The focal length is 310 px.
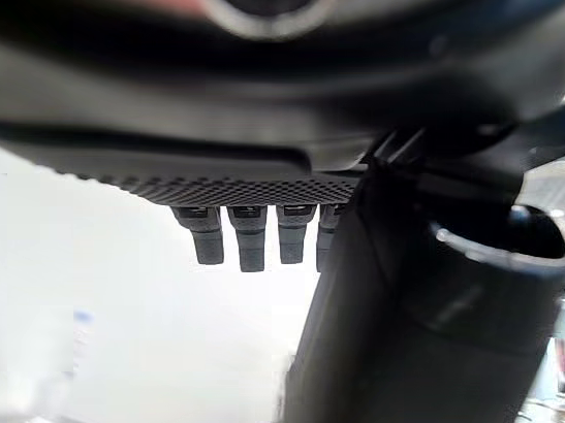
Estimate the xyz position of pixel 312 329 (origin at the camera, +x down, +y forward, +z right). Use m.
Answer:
(0.025, 0.065, 0.006)

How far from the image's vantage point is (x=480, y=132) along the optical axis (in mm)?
51

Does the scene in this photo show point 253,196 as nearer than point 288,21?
No

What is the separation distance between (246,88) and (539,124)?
4.8 cm

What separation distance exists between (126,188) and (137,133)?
0.024 metres

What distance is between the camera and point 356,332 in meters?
0.054

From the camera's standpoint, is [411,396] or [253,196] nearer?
[411,396]

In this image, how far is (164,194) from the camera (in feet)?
0.267

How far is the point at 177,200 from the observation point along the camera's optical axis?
8.9cm

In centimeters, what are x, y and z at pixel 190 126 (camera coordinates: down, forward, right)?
(-1.4, 5.3, -1.5)

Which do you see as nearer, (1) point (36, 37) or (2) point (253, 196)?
(1) point (36, 37)

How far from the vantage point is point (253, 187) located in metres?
0.077

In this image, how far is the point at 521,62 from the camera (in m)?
0.045

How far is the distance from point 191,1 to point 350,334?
0.055 metres

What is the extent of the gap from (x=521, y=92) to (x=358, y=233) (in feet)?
0.107

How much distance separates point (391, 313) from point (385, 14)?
0.042m

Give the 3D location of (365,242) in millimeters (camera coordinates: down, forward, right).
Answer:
(6, 54, 15)

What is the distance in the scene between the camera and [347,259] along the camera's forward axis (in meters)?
0.057

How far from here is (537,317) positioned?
0.045m

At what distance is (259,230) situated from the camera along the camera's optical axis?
0.463 feet

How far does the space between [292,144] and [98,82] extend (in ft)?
0.100
